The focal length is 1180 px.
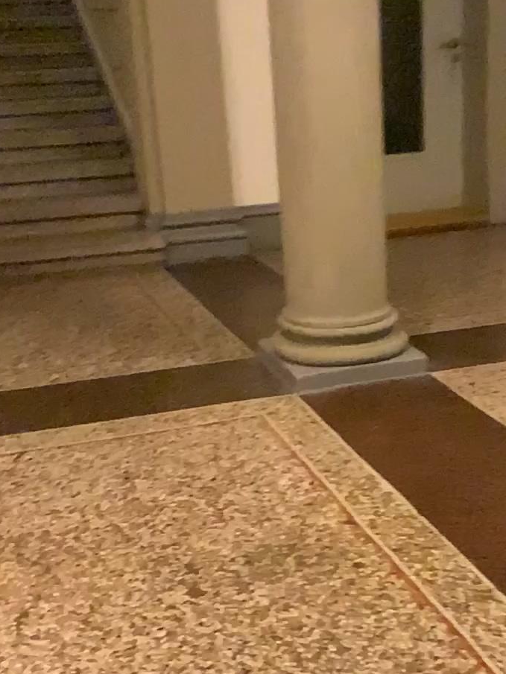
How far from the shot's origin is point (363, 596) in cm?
281

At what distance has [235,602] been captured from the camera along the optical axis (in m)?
2.82

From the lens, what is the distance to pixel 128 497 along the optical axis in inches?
137

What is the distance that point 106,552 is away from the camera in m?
3.12

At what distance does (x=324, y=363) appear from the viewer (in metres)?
4.37

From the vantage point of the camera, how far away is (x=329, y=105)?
4204 mm

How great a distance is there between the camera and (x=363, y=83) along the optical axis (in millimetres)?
4226

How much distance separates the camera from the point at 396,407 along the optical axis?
4081 mm

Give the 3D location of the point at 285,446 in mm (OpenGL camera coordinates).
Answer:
(102, -350, -3787)

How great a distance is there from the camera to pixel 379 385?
4.31 meters
